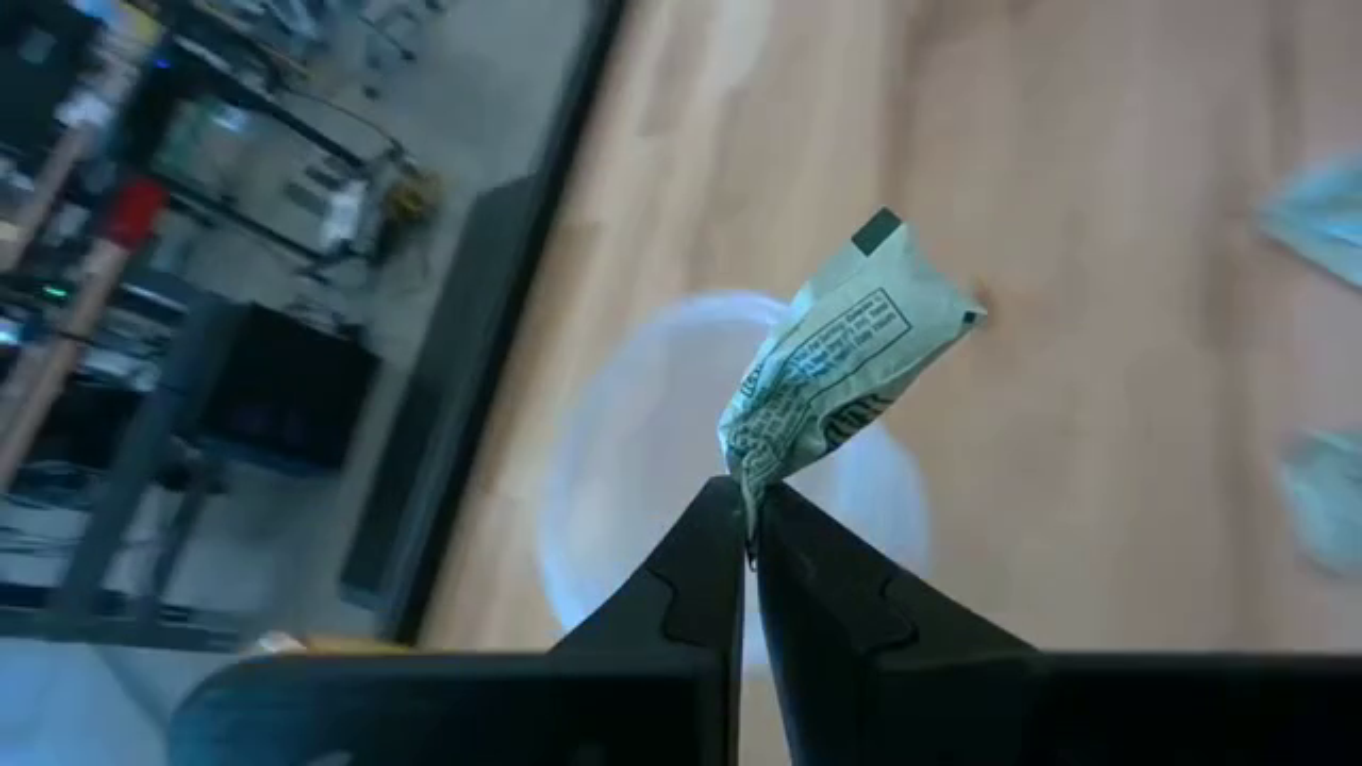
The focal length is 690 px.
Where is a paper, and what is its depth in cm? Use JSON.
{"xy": [882, 315], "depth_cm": 9.3}
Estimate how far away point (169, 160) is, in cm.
301.1
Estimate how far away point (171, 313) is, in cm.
261.2
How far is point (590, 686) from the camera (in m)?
0.035
